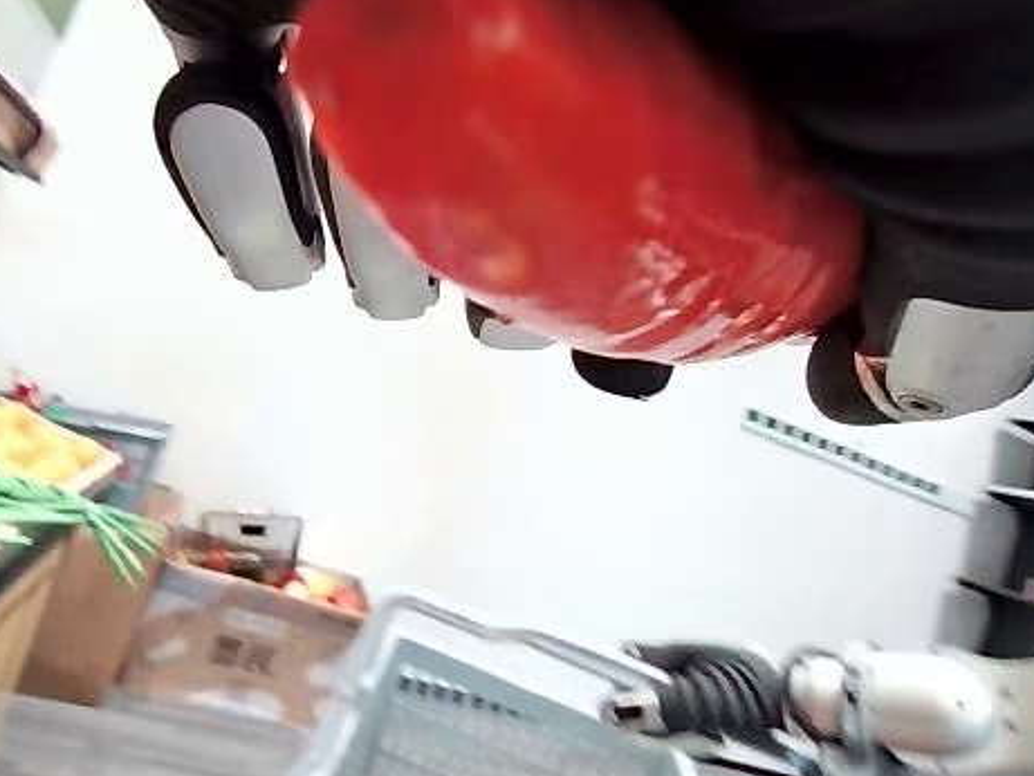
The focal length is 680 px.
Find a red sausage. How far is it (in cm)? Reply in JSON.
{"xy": [577, 153], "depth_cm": 5.5}
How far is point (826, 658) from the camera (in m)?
0.412
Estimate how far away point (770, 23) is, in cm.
5.2
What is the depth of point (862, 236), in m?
0.074
